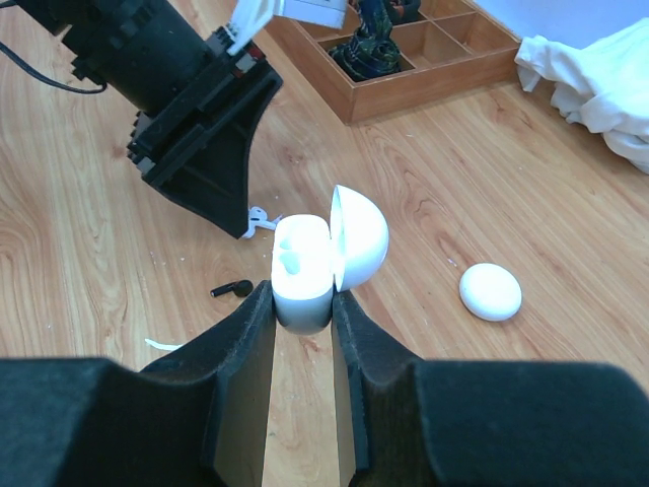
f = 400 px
### How far is pixel column 448, row 205 from where the picture was taken in centimetres? A rough figure will do. Reply in plain English.
Pixel column 448, row 205 sits 39 cm from the camera.

### What is the depth value of pixel column 521, row 208 in centimetres? A rough figure will do. Reply in plain English.
Judging by eye, pixel column 521, row 208 is 40 cm from the camera.

### Need depth of pixel column 153, row 20 from the camera. (in centimetres) A rough figure will do. Reply in plain English.
From the viewpoint of this photo, pixel column 153, row 20 is 20 cm away.

### What's the distance between pixel column 521, row 208 and pixel column 39, row 232 in centimetres? A rough figure will do. Reply in plain English.
As the crow flies, pixel column 521, row 208 to pixel column 39, row 232 is 44 cm.

